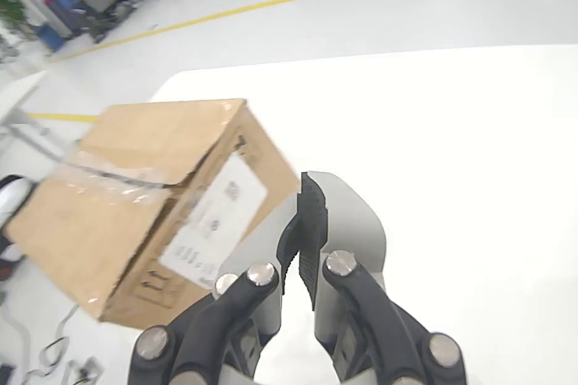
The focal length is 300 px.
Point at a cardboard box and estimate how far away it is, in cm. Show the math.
Location: (134, 225)
Edge pixels: (71, 297), (244, 101)
Size in the image = √((244 − 71)² + (297 − 101)²) = 261 px
True size ≈ 23.4 cm
Depth = focal length × true size / size in the image = 300 × 23.4 / 261 = 26.9 cm
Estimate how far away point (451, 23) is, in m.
1.48
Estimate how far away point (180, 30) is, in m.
3.12
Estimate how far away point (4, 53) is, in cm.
473.2
